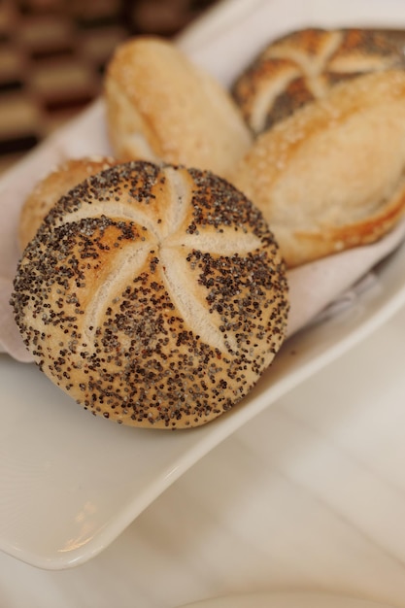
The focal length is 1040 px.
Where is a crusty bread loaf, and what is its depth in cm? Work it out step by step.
Pixel: (153, 295)
Opposite edges: (21, 260), (284, 330)
Apparent span = √((284 − 21)² + (330 − 260)²) = 272 px
Real span ≈ 9.2 cm
Depth = focal length × real span / apparent span = 1040 × 9.2 / 272 = 35.2 cm
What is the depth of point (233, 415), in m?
0.36
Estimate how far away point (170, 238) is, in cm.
35.9
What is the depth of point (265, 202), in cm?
41.5
